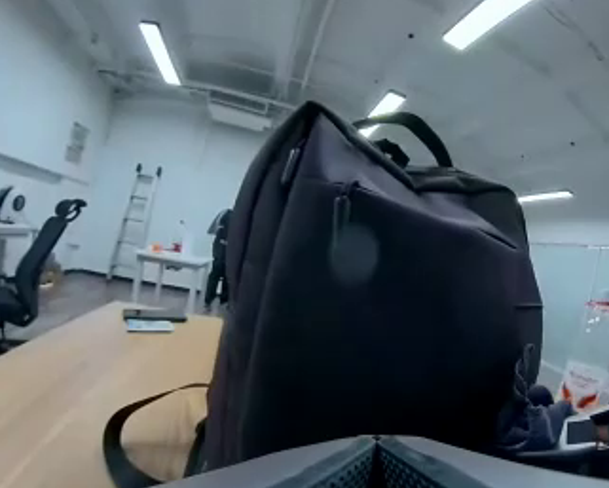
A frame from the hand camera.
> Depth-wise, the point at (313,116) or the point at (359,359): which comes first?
The point at (359,359).
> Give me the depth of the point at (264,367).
15.9cm.
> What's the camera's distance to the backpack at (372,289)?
17.0cm.
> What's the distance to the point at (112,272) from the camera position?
447.7cm.
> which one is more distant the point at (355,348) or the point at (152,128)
The point at (152,128).
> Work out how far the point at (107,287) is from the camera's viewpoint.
400.0cm.
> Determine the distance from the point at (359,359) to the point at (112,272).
536.6cm.
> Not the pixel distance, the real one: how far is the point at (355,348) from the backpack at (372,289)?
3.8cm.
